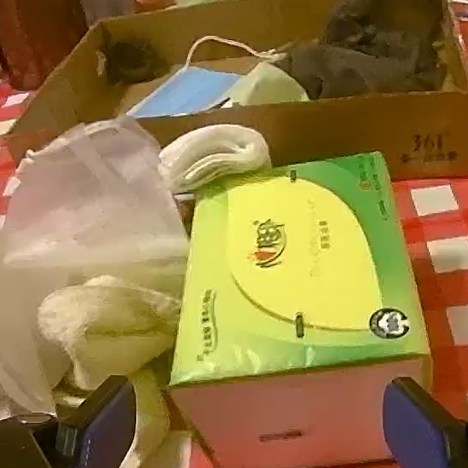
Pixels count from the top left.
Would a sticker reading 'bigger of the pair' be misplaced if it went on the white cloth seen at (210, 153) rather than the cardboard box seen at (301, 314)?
yes

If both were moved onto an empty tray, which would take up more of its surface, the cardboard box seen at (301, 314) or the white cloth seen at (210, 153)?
the cardboard box

